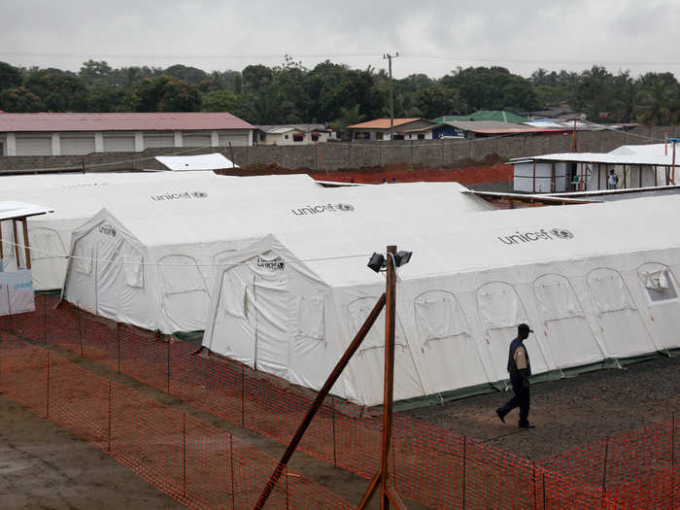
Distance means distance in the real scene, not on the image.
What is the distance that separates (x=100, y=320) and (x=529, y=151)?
158 feet

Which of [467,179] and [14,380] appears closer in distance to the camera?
[14,380]

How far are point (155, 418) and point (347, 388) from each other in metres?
3.14

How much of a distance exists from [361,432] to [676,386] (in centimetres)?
607

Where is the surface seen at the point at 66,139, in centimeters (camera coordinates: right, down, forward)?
(-1941, -820, 5900)

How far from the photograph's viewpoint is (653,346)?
16.4 meters

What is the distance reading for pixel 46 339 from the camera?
19.1 metres

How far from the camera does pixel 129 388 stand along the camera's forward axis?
50.1ft

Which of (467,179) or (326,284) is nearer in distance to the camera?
(326,284)

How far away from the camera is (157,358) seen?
17.3 m

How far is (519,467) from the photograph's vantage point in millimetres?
10984

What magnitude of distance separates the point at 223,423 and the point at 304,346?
218 cm

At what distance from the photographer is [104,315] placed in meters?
20.9

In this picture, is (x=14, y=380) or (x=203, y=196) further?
(x=203, y=196)

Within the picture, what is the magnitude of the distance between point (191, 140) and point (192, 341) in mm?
46414

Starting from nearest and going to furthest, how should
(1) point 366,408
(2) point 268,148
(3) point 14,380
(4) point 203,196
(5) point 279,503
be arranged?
1. (5) point 279,503
2. (1) point 366,408
3. (3) point 14,380
4. (4) point 203,196
5. (2) point 268,148

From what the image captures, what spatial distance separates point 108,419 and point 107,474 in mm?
2375

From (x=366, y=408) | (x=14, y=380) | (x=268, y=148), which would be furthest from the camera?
(x=268, y=148)

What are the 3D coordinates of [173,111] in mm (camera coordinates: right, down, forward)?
(-15643, -13500, 78062)

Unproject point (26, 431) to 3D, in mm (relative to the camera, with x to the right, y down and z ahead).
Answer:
(-4899, 2765, 13000)

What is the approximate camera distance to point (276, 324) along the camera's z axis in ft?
50.6

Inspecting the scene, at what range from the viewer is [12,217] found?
20.9 m

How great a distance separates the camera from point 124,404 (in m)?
14.2
